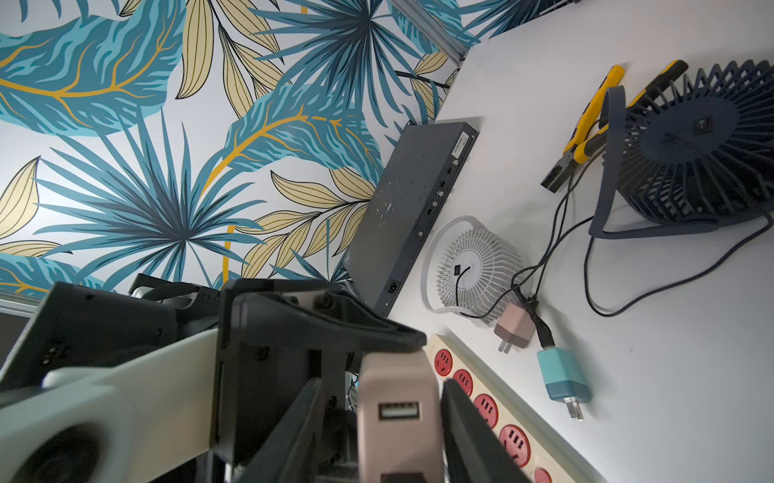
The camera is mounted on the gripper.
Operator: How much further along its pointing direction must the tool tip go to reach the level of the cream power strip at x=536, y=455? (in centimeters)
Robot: approximately 9.8 centimeters
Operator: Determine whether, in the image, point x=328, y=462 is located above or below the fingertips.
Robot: below
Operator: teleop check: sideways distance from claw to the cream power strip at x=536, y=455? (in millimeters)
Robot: right: 162 millimeters
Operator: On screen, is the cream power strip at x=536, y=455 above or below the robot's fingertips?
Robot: below
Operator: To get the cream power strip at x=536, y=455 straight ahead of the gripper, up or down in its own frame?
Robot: down
